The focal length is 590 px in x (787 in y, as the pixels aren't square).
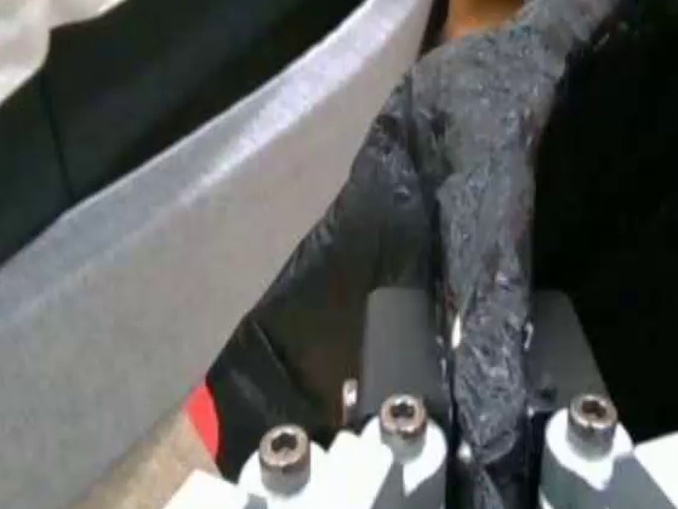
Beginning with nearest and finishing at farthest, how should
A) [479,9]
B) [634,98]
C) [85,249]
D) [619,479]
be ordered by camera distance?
[619,479] < [634,98] < [85,249] < [479,9]

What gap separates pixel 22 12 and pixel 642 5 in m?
0.291

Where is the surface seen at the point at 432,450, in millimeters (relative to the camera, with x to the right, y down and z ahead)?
(15, 23, 91)

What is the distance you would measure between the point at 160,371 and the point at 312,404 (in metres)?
0.393

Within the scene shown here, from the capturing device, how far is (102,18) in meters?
0.419

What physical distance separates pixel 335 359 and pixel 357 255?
0.026 meters

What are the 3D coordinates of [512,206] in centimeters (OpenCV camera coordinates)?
(3.4, -0.7, 11.1)

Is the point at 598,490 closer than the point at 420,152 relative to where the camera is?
Yes

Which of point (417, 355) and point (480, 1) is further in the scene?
point (480, 1)

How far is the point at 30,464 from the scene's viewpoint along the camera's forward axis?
0.460 m

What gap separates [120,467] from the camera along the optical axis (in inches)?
21.32

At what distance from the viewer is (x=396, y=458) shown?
8.5 cm

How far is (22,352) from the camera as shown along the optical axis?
41.8 cm

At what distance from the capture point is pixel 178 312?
0.528m

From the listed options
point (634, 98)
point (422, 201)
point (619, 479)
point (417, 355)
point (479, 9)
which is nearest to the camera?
point (619, 479)

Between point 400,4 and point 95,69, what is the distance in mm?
445

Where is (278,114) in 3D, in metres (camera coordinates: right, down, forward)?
(-0.055, -0.100, 0.575)

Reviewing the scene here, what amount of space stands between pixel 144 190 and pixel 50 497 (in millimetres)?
197

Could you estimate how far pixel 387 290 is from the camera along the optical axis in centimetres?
12.3

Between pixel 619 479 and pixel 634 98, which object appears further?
pixel 634 98

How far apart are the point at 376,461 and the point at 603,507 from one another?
0.034 m

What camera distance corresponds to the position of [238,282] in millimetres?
582

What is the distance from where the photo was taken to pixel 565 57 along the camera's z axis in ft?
0.442
